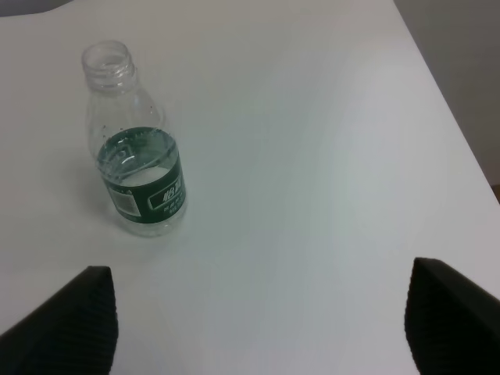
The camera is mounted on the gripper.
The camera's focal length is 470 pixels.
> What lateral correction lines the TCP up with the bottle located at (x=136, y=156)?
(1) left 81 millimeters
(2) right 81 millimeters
(1)
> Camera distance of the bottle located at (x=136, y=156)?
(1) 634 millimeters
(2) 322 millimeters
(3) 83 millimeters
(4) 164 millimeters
(2)
